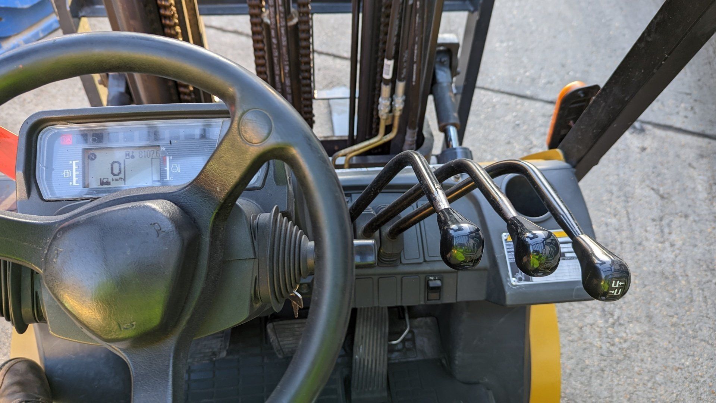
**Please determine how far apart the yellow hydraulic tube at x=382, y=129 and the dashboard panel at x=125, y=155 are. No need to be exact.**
58 cm or so.

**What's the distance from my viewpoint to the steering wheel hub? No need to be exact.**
Close to 60 cm.

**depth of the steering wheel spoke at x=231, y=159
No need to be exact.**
About 64 cm.

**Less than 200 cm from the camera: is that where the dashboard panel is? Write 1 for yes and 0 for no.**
1

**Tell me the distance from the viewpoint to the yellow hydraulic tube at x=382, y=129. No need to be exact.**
It's 132 cm away.

